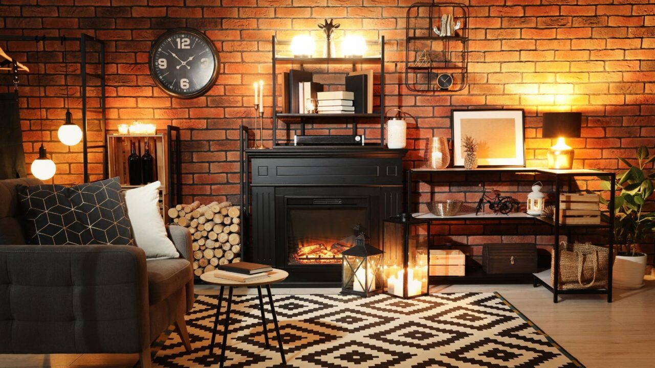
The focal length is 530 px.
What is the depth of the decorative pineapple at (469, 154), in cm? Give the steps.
Opposite edges: (469, 135), (470, 169)
Real size ~ 25.5 cm
Size in the image = sqrt((470 - 469)**2 + (169 - 135)**2) = 34 px
Depth = focal length * real size / size in the image = 530 * 25.5 / 34 = 397.5 cm
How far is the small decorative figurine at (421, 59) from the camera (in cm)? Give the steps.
Opposite edges: (414, 62), (431, 61)
Real size ~ 14.0 cm
Size in the image = sqrt((431 - 414)**2 + (62 - 61)**2) = 17 px
Depth = focal length * real size / size in the image = 530 * 14.0 / 17 = 436.5 cm
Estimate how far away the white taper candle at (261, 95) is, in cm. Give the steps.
Opposite edges: (261, 80), (261, 113)
Real size ~ 25.5 cm
Size in the image = 113 - 80 = 33 px
Depth = focal length * real size / size in the image = 530 * 25.5 / 33 = 409.5 cm
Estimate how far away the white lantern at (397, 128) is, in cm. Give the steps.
Opposite edges: (396, 108), (396, 148)
Real size ~ 30.5 cm
Size in the image = 148 - 108 = 40 px
Depth = focal length * real size / size in the image = 530 * 30.5 / 40 = 404.1 cm
